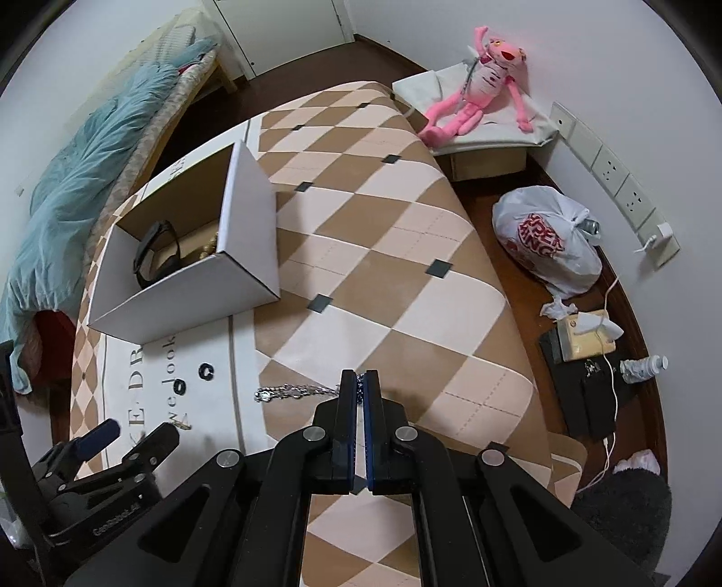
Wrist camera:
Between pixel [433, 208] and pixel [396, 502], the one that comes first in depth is pixel [396, 502].
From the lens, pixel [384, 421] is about 0.087 meters away.
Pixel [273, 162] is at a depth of 0.264 meters.
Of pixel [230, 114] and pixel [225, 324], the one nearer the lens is pixel [225, 324].
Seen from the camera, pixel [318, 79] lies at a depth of 1.239 meters.
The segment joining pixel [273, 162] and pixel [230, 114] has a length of 1.676 meters.
